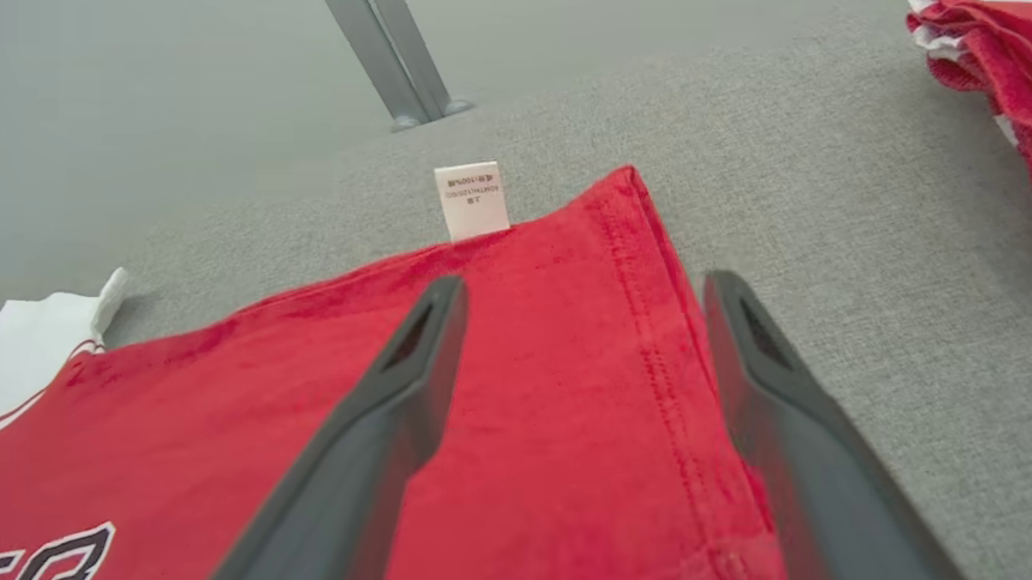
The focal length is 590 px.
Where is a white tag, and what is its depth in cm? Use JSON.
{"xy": [469, 183], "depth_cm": 25.1}
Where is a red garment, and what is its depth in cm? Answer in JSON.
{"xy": [586, 555], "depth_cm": 16.3}
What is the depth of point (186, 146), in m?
0.707
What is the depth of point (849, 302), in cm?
19.9
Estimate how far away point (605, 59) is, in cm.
66.9
